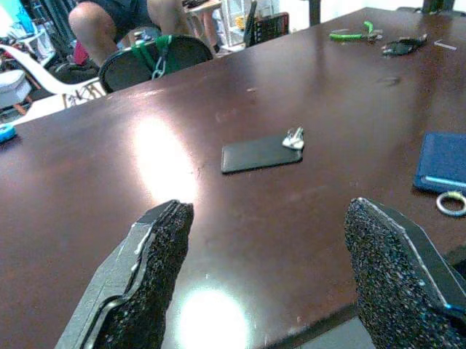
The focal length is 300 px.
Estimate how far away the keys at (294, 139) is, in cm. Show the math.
Physical span ~ 2.5 cm
Opposite edges: (284, 139), (303, 139)
Span in pixels = 303 - 284 = 19 px
Depth = focal length * physical span / span in pixels = 300 * 2.5 / 19 = 39.5 cm
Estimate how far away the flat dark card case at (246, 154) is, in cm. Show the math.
Physical span ~ 8.8 cm
Opposite edges: (221, 159), (287, 148)
Span in pixels = sqrt((287 - 221)**2 + (159 - 148)**2) = 67 px
Depth = focal length * physical span / span in pixels = 300 * 8.8 / 67 = 39.4 cm
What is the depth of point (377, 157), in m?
0.334
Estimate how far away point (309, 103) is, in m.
0.472
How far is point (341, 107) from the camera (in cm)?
43.9
